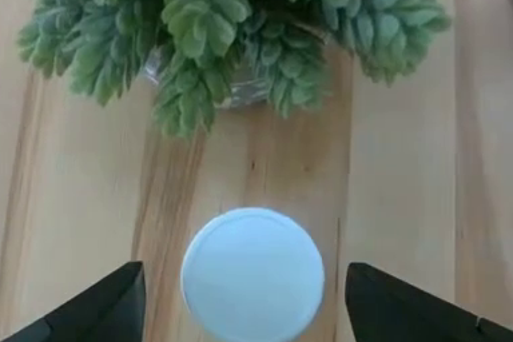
What gripper opening do I need for the white pill bottle? Answer in centimeters. Digits only.
Answer: 3.7
